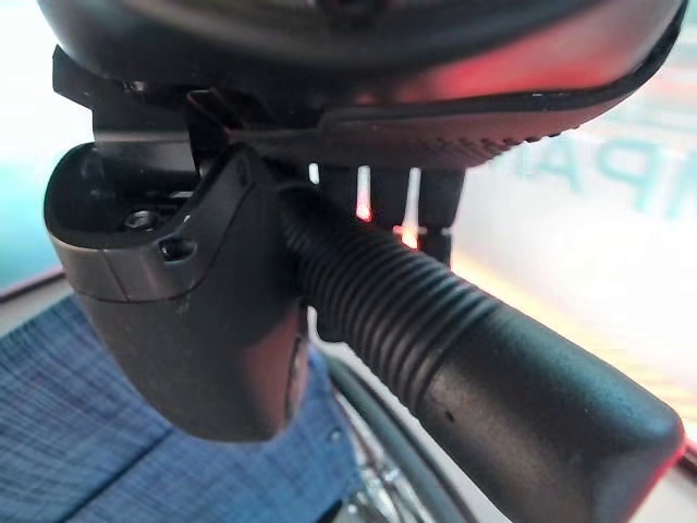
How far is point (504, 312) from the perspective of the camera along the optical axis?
67 mm

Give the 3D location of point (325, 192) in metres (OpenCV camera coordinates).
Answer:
(-0.008, -0.027, 0.109)

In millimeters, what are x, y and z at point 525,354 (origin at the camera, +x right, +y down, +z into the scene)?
(32, 15, 59)

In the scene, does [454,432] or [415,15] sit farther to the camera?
[454,432]

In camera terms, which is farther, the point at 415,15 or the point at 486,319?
the point at 486,319

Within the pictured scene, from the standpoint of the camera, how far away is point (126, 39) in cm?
4.3

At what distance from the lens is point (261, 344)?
0.260 ft

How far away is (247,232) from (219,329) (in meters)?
0.021

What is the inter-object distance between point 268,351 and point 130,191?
0.046 meters

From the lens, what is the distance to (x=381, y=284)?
74 millimetres

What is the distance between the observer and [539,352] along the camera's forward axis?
59mm

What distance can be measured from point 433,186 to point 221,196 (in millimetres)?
73

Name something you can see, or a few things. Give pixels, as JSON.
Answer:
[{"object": "ribbed grip", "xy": [468, 361]}]

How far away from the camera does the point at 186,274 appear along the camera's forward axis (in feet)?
0.189

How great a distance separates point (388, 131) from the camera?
6.2cm

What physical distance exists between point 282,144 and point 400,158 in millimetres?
28

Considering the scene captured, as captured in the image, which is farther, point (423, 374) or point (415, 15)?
point (423, 374)

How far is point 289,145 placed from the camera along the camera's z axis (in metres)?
0.075
